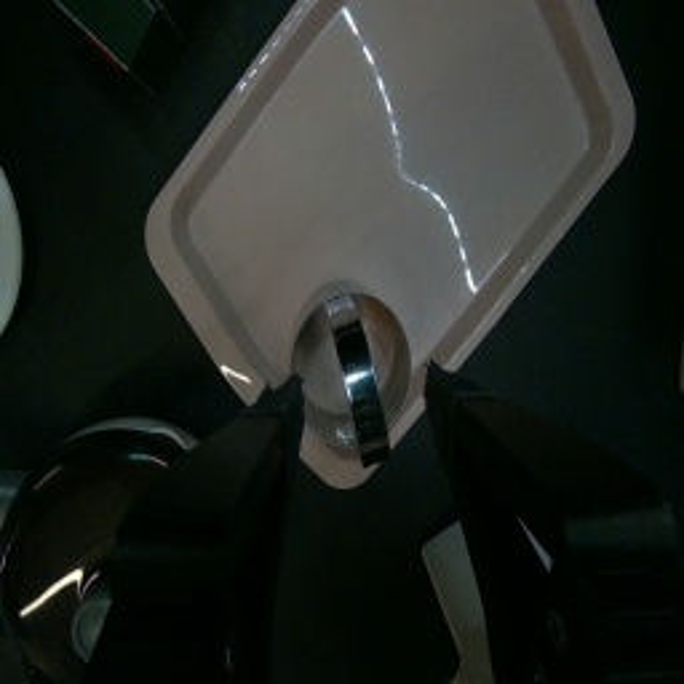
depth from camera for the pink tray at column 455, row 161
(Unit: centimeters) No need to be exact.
21 cm.
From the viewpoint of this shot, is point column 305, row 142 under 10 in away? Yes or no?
Yes.
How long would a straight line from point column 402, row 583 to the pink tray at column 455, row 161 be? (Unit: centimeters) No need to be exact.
18 cm.
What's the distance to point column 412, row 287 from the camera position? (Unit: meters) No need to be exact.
0.21 m.
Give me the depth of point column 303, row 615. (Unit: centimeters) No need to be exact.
24 cm.
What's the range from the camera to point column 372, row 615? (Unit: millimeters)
248 mm.
